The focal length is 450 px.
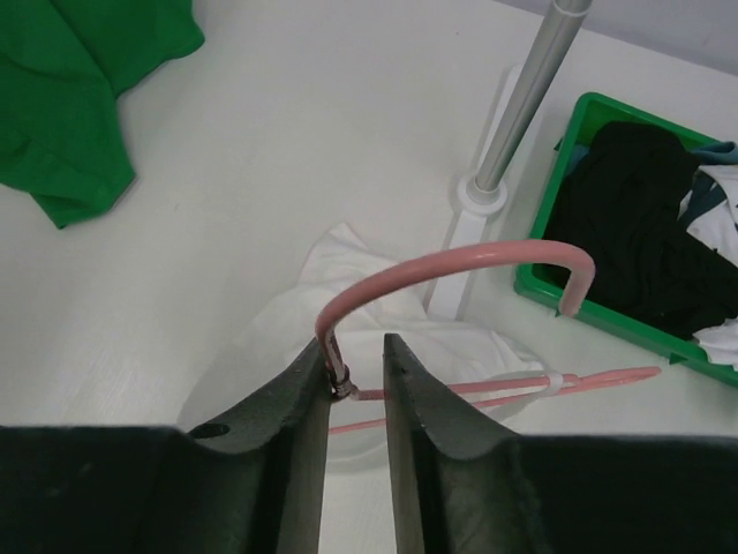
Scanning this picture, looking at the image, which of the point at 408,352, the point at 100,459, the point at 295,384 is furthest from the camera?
the point at 408,352

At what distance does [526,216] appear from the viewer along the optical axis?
1.678 feet

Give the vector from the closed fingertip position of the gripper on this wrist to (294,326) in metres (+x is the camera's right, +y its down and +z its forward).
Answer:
(-0.070, 0.025, 0.299)

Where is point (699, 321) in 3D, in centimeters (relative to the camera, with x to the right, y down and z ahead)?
(31.3, 3.8, 42.3)

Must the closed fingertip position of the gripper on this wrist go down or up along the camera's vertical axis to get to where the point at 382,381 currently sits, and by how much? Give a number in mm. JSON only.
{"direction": "down", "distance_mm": 75}

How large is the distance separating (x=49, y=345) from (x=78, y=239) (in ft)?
0.37

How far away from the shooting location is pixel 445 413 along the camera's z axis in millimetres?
85

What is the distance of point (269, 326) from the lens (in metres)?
0.45

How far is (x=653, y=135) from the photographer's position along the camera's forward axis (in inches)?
18.21

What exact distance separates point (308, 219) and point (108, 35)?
0.32m

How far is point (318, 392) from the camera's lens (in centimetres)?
11.2

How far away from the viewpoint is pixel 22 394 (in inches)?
16.77

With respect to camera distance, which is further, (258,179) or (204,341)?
(258,179)

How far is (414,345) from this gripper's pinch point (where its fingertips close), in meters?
0.27

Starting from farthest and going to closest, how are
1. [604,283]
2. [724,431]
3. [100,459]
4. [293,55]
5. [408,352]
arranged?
1. [293,55]
2. [724,431]
3. [604,283]
4. [408,352]
5. [100,459]

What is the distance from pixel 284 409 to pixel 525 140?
1.761ft

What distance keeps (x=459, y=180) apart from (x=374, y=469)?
0.32 m

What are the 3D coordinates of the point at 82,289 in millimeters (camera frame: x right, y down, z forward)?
(-294, 9, 460)

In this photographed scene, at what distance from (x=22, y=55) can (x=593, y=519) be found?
1.988ft

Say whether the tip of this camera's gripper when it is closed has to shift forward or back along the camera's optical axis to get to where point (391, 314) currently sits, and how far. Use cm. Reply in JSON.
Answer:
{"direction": "forward", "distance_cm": 29.3}

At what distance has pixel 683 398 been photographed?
1.497ft

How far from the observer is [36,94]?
47.0cm

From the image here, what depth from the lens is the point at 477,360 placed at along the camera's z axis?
1.392ft

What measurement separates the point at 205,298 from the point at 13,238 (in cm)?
21.9

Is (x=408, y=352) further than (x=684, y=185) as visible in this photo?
No

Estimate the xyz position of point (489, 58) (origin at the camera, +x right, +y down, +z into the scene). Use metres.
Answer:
(0.155, -0.286, 0.578)

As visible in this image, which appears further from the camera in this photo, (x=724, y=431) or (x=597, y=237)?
(x=724, y=431)
